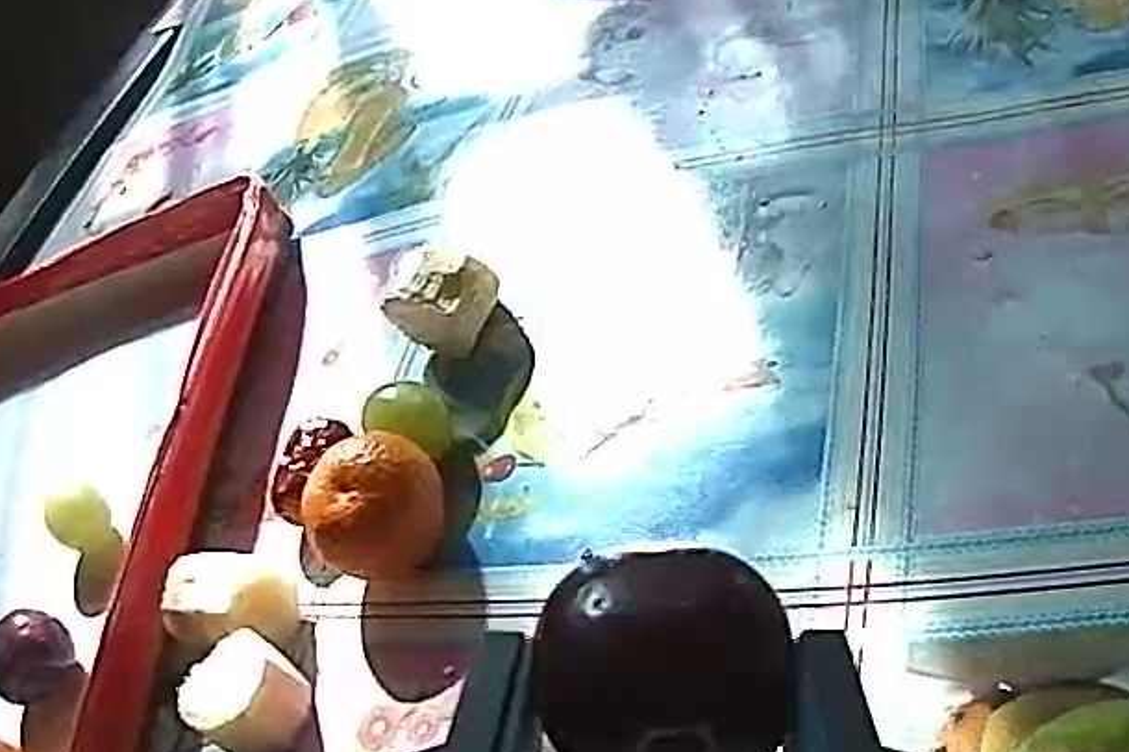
Q: Does the right half of the photo contain less or more of the red tray at (34, 326) than the left half?
A: less
Q: Going by the picture, should the orange at (372, 493) be shifted left or right to make it more off-centre?
A: left
